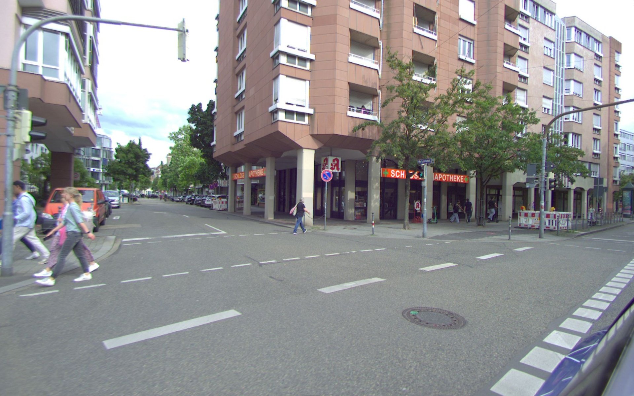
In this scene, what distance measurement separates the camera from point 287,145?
19.9 metres

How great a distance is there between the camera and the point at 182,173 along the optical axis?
54.7 meters

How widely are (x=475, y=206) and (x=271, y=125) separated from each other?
57.3ft

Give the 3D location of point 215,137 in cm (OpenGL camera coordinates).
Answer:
(-925, 523, -3111)

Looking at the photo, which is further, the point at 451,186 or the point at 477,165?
the point at 451,186

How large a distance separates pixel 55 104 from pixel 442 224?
21363 millimetres

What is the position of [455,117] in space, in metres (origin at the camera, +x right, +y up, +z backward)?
(10.63, 5.45, -24.33)

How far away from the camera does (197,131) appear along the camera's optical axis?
118 feet

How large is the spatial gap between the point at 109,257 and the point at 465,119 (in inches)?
827

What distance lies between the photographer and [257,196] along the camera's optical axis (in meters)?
46.3

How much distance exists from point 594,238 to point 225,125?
25.0m

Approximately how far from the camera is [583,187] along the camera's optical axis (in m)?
35.8

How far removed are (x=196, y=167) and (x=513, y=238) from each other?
1980 inches

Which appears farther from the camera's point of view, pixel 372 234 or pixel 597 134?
pixel 597 134

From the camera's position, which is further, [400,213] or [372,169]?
[400,213]

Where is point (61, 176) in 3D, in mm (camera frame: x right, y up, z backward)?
(-18810, 1308, -24498)

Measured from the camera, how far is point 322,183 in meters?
26.6

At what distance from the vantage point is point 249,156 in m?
26.1

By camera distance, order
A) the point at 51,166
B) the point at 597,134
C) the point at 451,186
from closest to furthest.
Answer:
1. the point at 51,166
2. the point at 451,186
3. the point at 597,134

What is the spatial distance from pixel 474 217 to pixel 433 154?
37.8 feet

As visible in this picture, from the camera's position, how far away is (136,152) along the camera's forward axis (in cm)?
4928

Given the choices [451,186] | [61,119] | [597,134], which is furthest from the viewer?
[597,134]

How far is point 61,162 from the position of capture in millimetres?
24500
